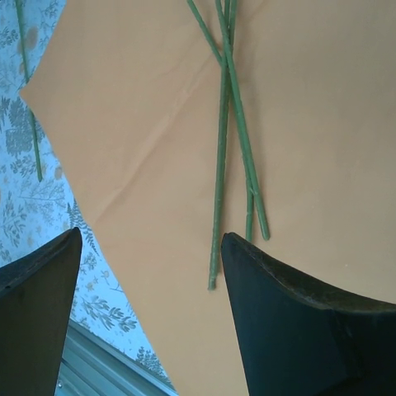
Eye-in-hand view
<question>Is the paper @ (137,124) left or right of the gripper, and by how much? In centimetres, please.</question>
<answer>Left 1.9 cm.</answer>
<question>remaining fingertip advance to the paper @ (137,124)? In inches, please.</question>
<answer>Around 8.6 in.</answer>
